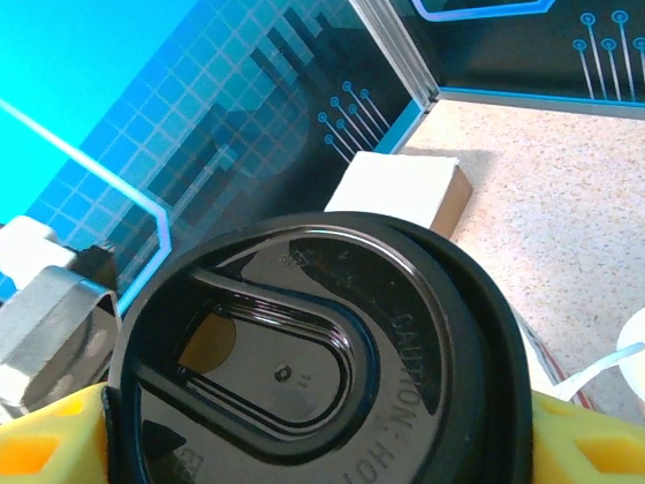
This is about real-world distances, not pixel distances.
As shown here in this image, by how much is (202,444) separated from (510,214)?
622 millimetres

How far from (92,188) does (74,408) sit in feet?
2.11

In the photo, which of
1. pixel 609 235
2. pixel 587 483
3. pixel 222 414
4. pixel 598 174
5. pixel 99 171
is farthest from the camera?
pixel 99 171

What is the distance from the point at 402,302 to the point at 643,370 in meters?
0.30

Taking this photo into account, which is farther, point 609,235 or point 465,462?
point 609,235

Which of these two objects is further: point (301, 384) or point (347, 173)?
point (347, 173)

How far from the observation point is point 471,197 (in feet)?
2.25

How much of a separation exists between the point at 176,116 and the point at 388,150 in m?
0.42

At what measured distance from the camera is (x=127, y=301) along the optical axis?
0.73m

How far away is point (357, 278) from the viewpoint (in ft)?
0.29

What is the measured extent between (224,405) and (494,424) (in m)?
0.05

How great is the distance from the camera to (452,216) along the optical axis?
2.173 feet

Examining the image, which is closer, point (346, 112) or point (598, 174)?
point (598, 174)

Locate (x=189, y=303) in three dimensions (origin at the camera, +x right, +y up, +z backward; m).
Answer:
(-0.029, -0.014, -0.098)

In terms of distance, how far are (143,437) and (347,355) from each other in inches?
1.60

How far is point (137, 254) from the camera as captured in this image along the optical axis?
2.333 feet

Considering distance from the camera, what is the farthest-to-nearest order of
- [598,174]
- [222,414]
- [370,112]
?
[370,112] → [598,174] → [222,414]

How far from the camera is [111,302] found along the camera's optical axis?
0.511 ft

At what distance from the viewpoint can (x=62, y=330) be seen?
133 millimetres

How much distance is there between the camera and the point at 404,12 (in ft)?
2.56

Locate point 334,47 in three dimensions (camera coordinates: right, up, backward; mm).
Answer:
(21, 338, -787)

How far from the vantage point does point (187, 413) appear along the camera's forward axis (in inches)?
3.26

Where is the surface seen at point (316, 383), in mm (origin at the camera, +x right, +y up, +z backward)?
(-1, -26, -84)
